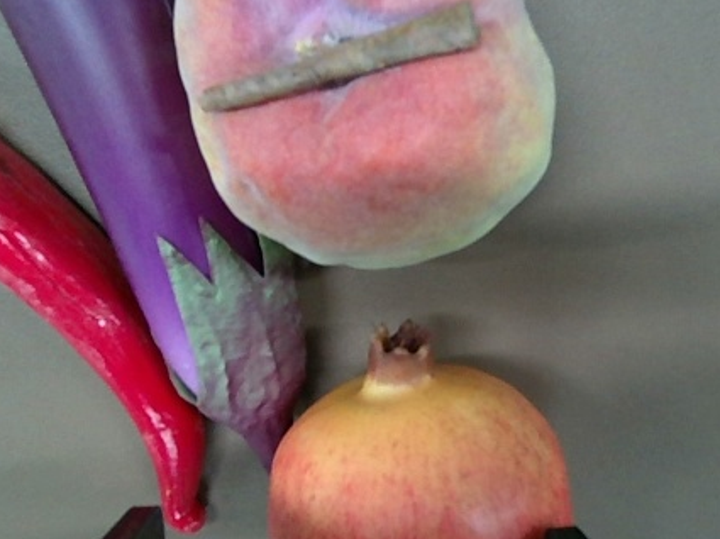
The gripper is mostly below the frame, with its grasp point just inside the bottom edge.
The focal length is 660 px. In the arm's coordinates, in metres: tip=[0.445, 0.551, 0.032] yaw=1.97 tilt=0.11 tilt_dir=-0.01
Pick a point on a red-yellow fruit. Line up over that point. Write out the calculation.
Red-yellow fruit: pixel (420, 517)
Going straight down, the gripper lands at: (362, 526)
Offset right in the image ≈ 0.014 m
Offset up in the image ≈ 0.019 m
Image right, in the arm's axes = (cos(yaw), sin(yaw)) = (cos(1.97), sin(1.97)) = (-0.389, 0.921)
Image up, in the arm's axes = (-sin(yaw), cos(yaw)) = (-0.921, -0.389)
Move = offset right × image right + offset up × image up = 0.014 × (-0.389, 0.921) + 0.019 × (-0.921, -0.389) = (-0.023, 0.006) m
Target = tip + move = (0.445, 0.551) + (-0.023, 0.006) = (0.422, 0.557) m
Length of the move = √((-0.023)² + 0.006²) = 0.024 m
Lined up already (within 0.02 m)? 0.024 ≥ 0.02, so no
